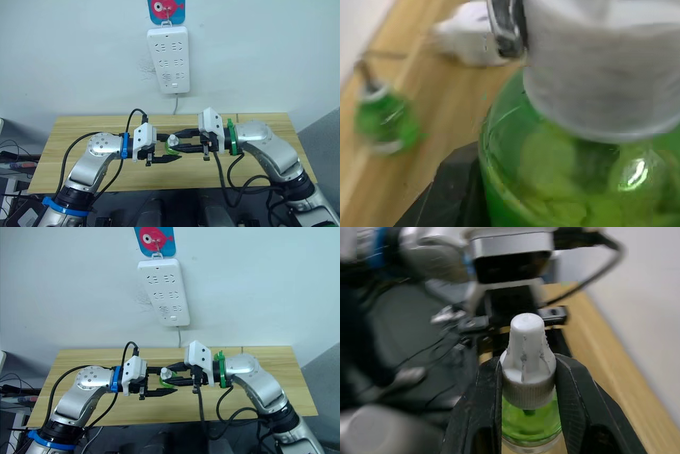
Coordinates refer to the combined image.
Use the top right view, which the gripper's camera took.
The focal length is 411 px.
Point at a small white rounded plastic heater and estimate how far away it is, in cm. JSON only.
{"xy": [467, 34], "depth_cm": 34.4}
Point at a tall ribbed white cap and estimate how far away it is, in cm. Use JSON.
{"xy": [621, 65], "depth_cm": 5.1}
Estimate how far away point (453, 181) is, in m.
0.071
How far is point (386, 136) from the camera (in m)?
0.284
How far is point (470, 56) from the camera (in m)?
0.361
